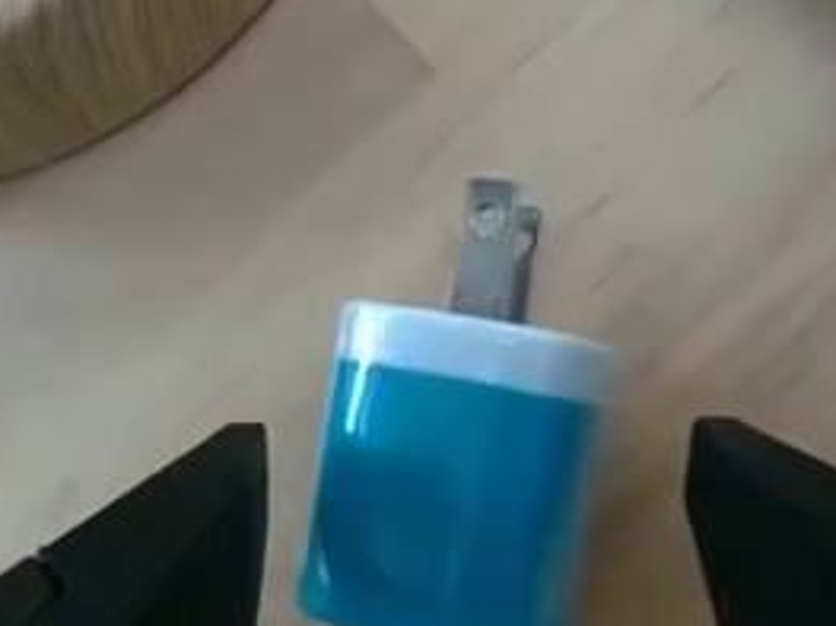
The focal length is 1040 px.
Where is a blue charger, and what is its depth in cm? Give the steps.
Position in the image: (452, 481)
Opposite edges: (331, 395), (591, 439)
Size in the image = sqrt((591 - 331)**2 + (439 - 395)**2) = 264 px
Physical size ~ 2.8 cm
Distance from the camera = focal length * physical size / size in the image = 1040 * 2.8 / 264 = 11.0 cm
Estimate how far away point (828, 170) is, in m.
0.131
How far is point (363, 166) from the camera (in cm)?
14.5
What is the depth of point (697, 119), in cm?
13.6
